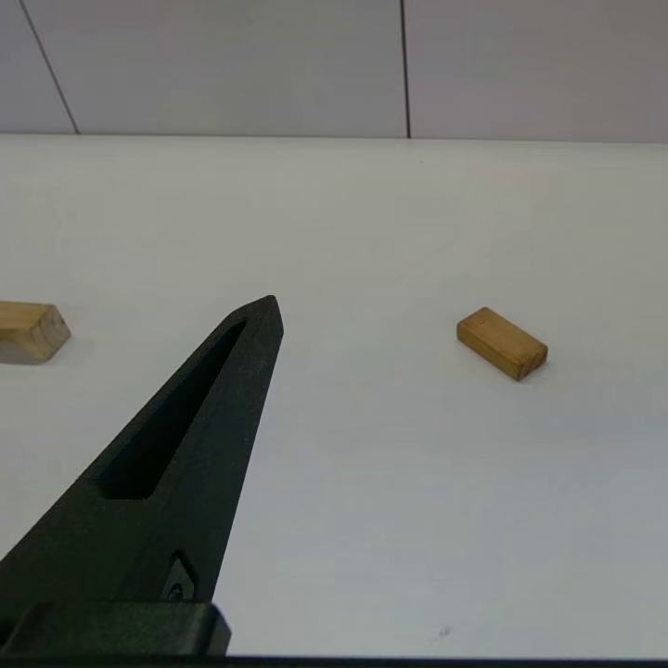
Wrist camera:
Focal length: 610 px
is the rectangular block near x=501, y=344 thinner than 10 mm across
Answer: no
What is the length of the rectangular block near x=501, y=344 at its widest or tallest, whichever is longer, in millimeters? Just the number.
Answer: 60
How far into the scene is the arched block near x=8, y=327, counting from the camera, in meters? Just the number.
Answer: 0.402
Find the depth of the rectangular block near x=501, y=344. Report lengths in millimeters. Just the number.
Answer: 396
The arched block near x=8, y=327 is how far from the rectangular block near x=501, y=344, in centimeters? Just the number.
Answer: 33.8
